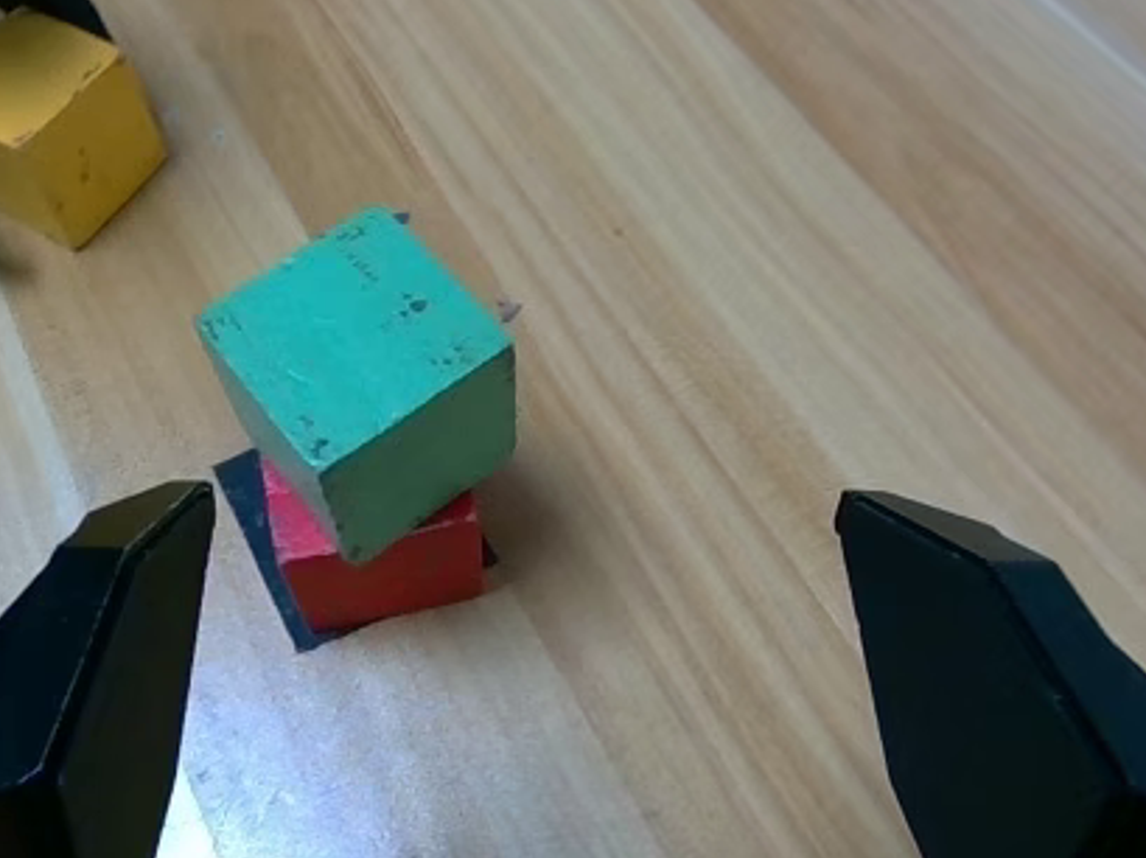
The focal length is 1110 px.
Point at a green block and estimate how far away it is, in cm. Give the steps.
Location: (365, 371)
Opposite edges: (288, 258), (455, 493)
Size in the image = √((455 - 288)² + (493 - 258)²) = 288 px
Physical size ≈ 5.4 cm
Depth = focal length × physical size / size in the image = 1110 × 5.4 / 288 = 20.8 cm
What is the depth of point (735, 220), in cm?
29.4
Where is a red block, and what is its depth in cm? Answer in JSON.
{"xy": [432, 567], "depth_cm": 23.0}
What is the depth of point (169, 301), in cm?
29.3
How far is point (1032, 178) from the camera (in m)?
0.294
